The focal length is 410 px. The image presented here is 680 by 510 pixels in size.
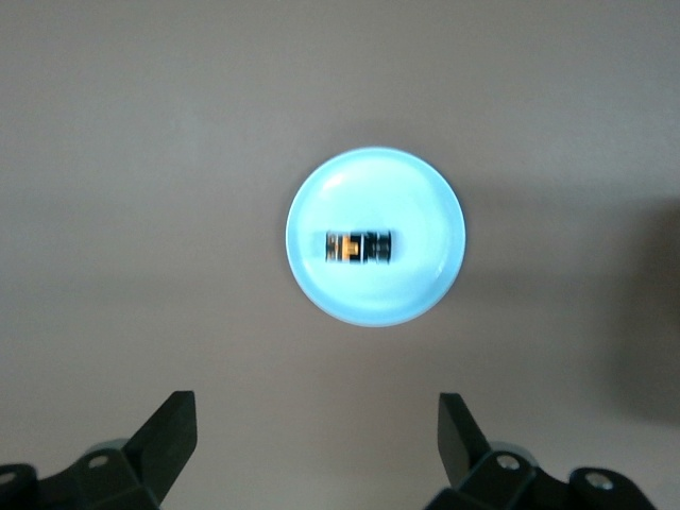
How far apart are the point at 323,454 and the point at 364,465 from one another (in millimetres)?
53

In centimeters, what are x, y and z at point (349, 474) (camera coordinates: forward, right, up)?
(50.8, 0.7, -26.6)

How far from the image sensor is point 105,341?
0.493 meters

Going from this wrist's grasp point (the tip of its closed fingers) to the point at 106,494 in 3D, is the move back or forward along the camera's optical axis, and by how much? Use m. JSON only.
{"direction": "back", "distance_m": 0.077}

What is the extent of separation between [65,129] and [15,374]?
12.32 inches

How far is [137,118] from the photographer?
1.433ft

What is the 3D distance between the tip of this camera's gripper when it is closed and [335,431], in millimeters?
364

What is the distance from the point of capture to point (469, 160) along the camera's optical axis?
0.424m

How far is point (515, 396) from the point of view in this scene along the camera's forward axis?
1.549ft

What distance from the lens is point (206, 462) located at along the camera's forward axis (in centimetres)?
51.9

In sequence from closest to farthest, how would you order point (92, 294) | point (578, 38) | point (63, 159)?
point (578, 38)
point (63, 159)
point (92, 294)

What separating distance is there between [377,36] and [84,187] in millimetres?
356

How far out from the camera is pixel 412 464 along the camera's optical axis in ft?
1.638

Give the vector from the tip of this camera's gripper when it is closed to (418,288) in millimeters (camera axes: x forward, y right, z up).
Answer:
(282, 91, 31)

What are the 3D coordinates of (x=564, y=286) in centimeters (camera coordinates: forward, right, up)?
(44.3, 23.9, -2.9)

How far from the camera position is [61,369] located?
1.658ft

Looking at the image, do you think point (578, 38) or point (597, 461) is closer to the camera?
point (578, 38)

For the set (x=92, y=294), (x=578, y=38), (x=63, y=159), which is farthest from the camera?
(x=92, y=294)

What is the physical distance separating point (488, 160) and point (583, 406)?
30.3 cm

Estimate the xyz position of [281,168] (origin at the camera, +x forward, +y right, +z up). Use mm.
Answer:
(438, -66, 97)

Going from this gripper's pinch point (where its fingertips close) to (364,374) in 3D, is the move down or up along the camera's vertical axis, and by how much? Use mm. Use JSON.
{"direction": "down", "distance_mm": 72}

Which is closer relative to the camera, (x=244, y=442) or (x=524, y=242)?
(x=524, y=242)

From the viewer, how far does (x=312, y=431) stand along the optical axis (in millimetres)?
499

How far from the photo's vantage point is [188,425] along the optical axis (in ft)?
0.472

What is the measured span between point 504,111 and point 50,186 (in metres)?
0.498

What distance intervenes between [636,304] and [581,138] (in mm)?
190

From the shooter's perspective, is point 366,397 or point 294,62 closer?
point 294,62
